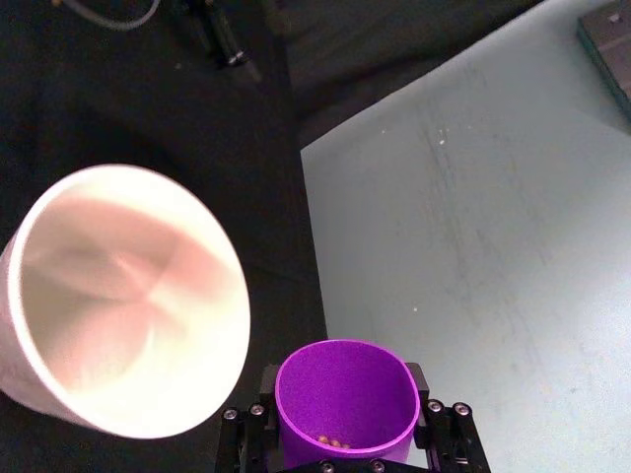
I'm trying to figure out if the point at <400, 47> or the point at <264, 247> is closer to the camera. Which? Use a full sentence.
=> Between the point at <400, 47> and the point at <264, 247>, the one closer to the camera is the point at <264, 247>.
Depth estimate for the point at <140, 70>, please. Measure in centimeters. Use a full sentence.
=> Seen from the camera, the point at <140, 70> lies at a depth of 34.8 cm.
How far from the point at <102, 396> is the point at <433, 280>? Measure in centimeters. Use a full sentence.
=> Between the point at <433, 280> and the point at <102, 396>, the distance is 62.1 cm.
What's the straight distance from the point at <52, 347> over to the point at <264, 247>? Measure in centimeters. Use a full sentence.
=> Between the point at <52, 347> and the point at <264, 247>, the distance is 24.6 cm.
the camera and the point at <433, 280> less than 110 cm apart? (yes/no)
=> Yes
